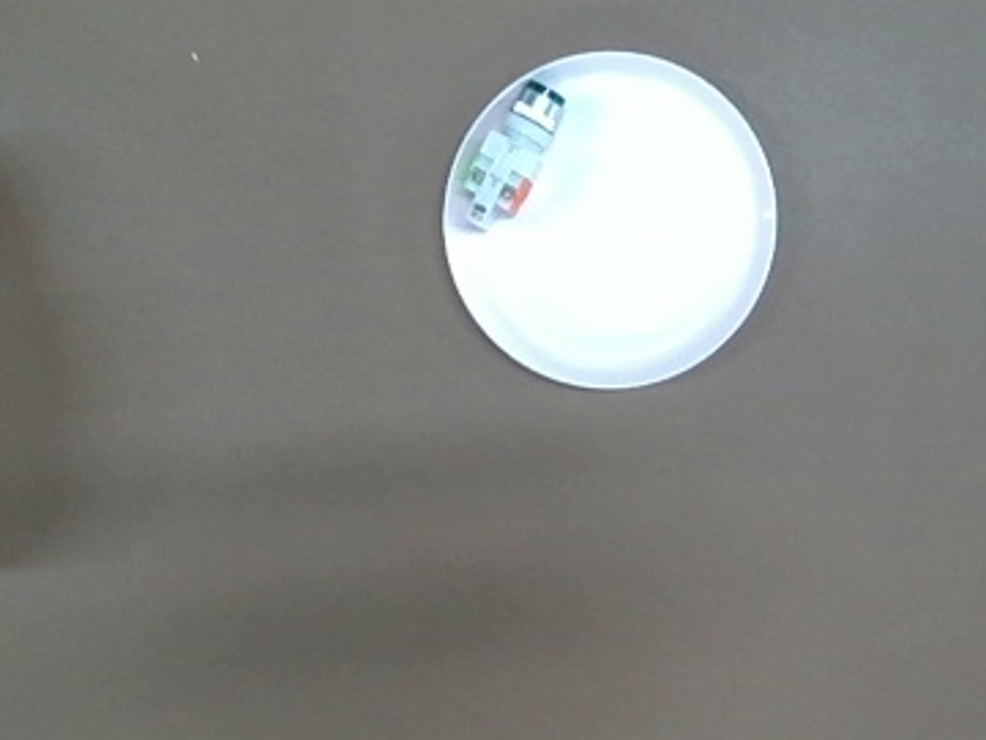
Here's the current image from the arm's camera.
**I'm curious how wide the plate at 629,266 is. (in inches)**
7 in

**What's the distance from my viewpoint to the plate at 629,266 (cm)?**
60 cm

